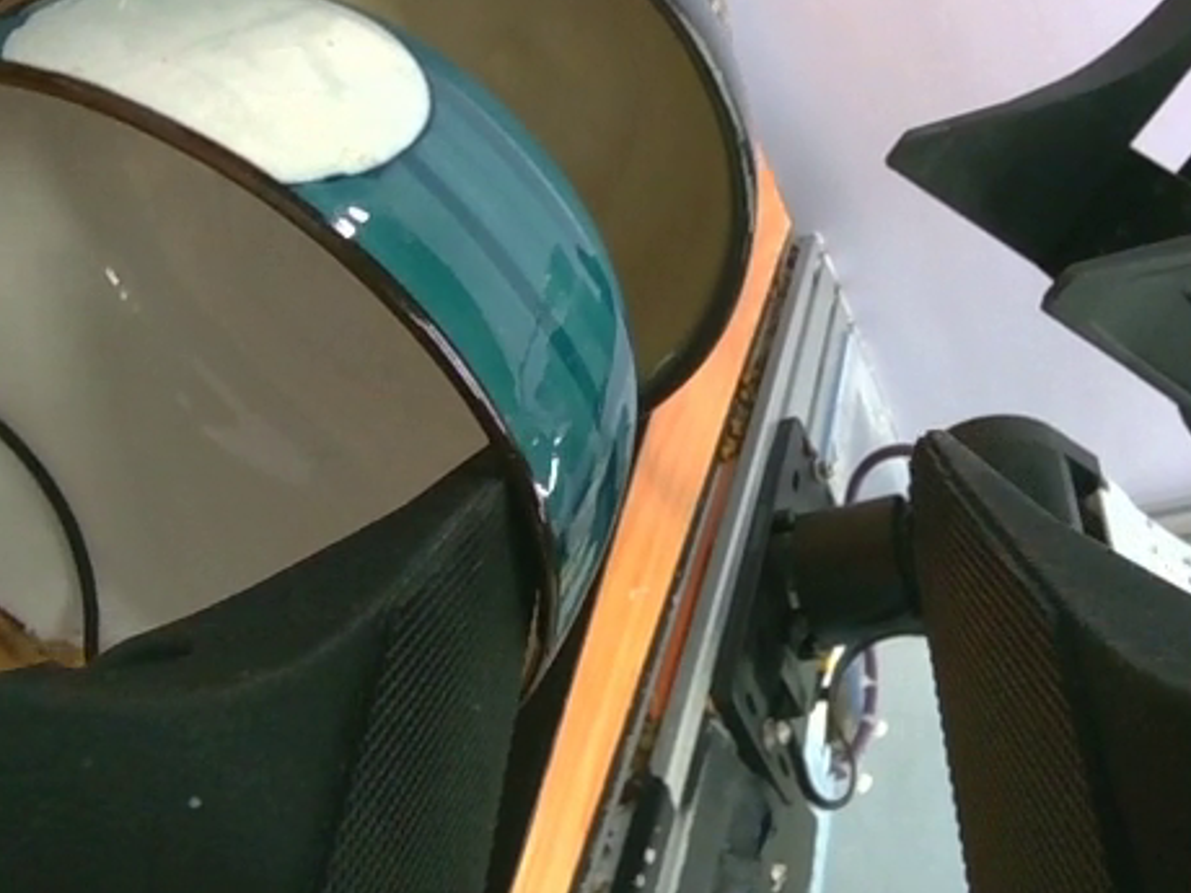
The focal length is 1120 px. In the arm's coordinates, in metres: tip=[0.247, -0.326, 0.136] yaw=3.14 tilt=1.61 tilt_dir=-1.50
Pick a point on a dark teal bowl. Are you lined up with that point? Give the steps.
Dark teal bowl: pixel (166, 210)
Where the gripper would land, going straight down: (49, 641)
Gap right in the picture: about -0.052 m, after correcting for the viewing angle (in raw pixels, the point is right of the landing spot)
Gap up in the picture: about 0.024 m
Picture right, in the arm's axes = (cos(yaw), sin(yaw)) = (cos(3.14), sin(3.14)) = (-1.000, 0.002)
Picture up, in the arm's axes = (-sin(yaw), cos(yaw)) = (-0.002, -1.000)
Move = gap right * picture right + gap up * picture up = -0.052 * (-1.000, 0.002) + 0.024 * (-0.002, -1.000) = (0.052, -0.024) m
Goal = tip + move = (0.247, -0.326) + (0.052, -0.024) = (0.299, -0.350) m
Length of the move = sqrt(0.052^2 + (-0.024)^2) = 0.057 m
Lined up (within 0.02 m)? 0.057 >= 0.02, so no
